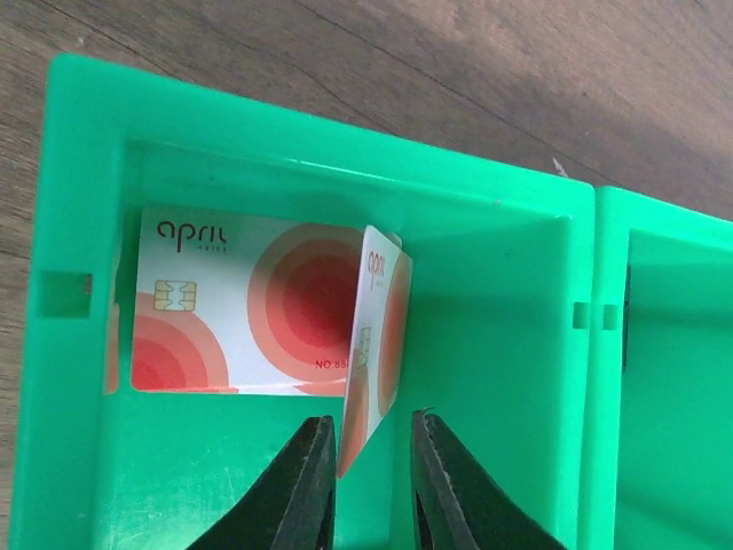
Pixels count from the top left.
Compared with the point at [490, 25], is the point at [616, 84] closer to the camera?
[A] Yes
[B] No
B

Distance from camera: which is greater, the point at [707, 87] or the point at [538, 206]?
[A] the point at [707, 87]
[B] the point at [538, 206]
A

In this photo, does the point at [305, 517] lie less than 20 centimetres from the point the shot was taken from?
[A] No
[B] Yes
B

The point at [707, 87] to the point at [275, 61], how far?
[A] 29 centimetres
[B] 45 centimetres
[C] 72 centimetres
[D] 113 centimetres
A

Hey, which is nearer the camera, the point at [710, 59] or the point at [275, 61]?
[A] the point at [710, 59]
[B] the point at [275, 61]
B

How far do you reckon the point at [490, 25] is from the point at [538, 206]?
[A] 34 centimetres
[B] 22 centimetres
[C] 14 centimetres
C

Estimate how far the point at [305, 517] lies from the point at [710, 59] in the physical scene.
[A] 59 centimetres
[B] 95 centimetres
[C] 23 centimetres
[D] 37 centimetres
D

